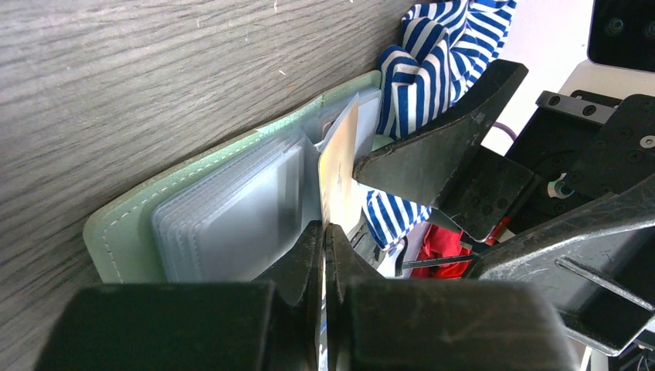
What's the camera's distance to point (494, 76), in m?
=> ~0.198 m
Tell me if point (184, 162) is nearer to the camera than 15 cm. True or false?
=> True
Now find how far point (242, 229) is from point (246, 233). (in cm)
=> ~0.4 cm
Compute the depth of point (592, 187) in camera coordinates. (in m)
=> ~0.156 m
